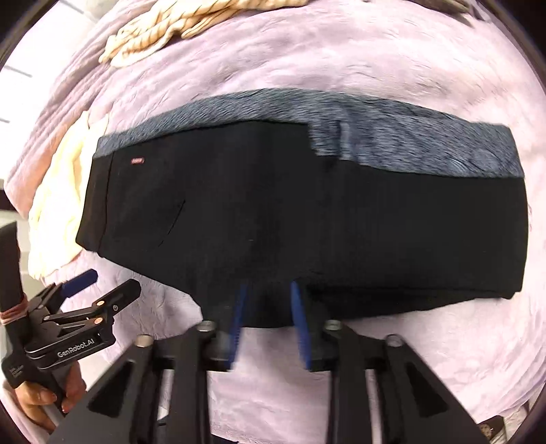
<question>Along the viewing direction, how far away is pixel (281, 210) (cm)? Roughly is fine.</question>
<answer>~16 cm</answer>
<question>Along the viewing direction, how far away is pixel (281, 360) (cm)? Roughly is fine.</question>
<answer>~15 cm</answer>
<question>Along the viewing direction, how far away is pixel (194, 188) (cm)? Roughly is fine.</question>
<answer>~18 cm</answer>
<question>Along the viewing direction, how far away is pixel (284, 265) (cm)? Roughly is fine.</question>
<answer>~15 cm</answer>
<question>Along the viewing direction, how far away is pixel (246, 225) (cm)? Roughly is fine.</question>
<answer>~16 cm</answer>
<question>Along the viewing direction, how far away is pixel (388, 211) (cm)? Roughly is fine.</question>
<answer>~13 cm</answer>
<question>is the camera less than 30 cm away from pixel (358, 72)</question>
<answer>yes</answer>
<question>What's the straight distance from pixel (246, 225) over to pixel (281, 210) (cm)? Roughly is fine.</question>
<answer>~3 cm</answer>
